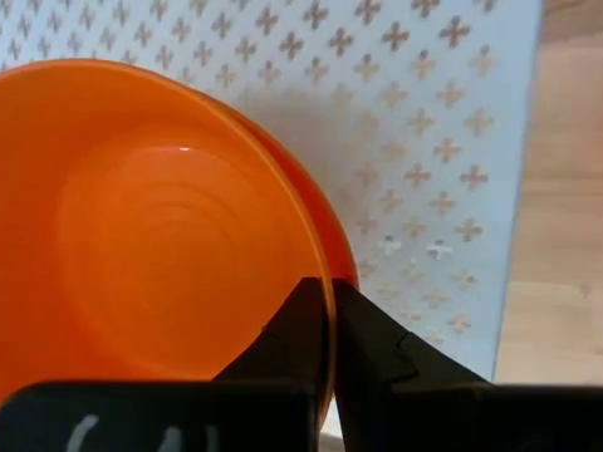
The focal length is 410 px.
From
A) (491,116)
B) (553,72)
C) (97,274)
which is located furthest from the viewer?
(553,72)

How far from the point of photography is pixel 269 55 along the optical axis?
129 millimetres

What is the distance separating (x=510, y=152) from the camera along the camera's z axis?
11.6 cm

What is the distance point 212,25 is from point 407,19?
0.201ft

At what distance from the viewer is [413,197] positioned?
0.422ft

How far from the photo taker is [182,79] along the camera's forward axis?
140 mm

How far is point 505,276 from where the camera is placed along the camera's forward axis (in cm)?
12.8

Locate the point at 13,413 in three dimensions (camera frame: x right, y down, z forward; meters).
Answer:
(-0.025, 0.016, 0.034)

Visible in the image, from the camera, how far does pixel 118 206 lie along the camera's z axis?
0.132 metres

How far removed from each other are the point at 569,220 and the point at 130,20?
24.8 cm

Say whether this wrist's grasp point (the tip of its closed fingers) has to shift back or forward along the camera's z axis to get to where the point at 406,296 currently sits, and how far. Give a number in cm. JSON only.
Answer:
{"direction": "forward", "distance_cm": 3.0}

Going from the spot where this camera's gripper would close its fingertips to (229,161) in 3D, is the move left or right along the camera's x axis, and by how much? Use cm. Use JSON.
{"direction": "left", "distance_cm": 2.9}

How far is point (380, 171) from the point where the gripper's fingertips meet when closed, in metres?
0.045

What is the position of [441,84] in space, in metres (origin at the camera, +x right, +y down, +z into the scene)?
(0.040, -0.040, 0.116)

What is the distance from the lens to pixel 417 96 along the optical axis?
119 mm

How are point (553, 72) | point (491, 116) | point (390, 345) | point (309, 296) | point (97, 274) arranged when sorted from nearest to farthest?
point (390, 345), point (309, 296), point (491, 116), point (97, 274), point (553, 72)

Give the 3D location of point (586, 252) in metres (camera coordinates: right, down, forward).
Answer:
(0.168, 0.016, 0.242)

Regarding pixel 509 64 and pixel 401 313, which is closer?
pixel 509 64

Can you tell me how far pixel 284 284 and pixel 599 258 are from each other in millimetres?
215

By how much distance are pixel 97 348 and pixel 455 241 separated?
0.126m

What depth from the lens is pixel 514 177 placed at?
118mm

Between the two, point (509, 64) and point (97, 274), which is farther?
point (97, 274)

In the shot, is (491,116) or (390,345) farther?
(491,116)

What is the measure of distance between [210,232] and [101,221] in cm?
3.9

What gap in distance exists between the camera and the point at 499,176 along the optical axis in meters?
0.119

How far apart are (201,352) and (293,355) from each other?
0.082 meters

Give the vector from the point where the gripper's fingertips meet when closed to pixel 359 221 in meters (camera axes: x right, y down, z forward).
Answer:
(0.012, -0.021, 0.027)
